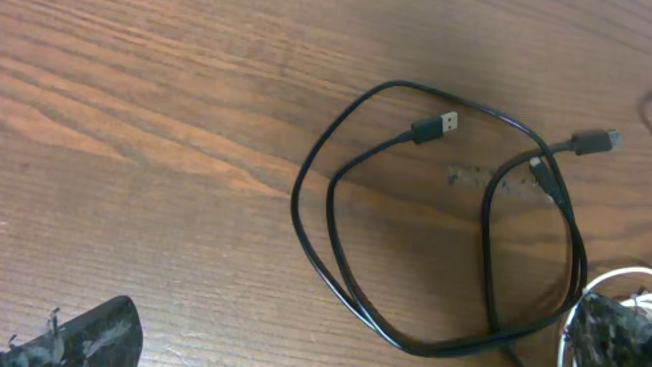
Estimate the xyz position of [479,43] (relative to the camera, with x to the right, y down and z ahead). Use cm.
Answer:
(11.9, -10.9, 32.8)

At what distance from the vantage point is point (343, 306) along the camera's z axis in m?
0.267

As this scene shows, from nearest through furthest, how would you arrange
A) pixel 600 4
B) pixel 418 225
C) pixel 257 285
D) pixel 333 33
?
pixel 257 285 < pixel 418 225 < pixel 333 33 < pixel 600 4

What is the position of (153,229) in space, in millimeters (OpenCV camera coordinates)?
(-105, 28, 267)

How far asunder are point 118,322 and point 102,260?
0.198m

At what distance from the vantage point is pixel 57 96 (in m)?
0.282

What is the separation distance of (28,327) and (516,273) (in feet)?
0.976

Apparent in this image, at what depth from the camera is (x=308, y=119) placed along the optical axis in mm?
296

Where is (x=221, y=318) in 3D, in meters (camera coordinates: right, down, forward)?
(-0.061, 0.080, 0.257)

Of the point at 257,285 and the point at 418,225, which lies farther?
the point at 418,225

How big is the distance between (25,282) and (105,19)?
0.579 ft

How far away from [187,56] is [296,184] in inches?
4.58

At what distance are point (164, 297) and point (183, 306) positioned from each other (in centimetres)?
1.2

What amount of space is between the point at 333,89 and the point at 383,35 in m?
0.061

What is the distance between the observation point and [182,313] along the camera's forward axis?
256 millimetres

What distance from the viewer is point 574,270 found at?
288 mm

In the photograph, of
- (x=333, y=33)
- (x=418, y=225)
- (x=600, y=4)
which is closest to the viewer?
(x=418, y=225)

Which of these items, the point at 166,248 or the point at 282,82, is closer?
the point at 166,248

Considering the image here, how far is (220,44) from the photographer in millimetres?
304

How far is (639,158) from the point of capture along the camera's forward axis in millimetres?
318

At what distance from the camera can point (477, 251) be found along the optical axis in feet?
0.933

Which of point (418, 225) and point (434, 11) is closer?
point (418, 225)

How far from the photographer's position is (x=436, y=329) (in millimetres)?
268
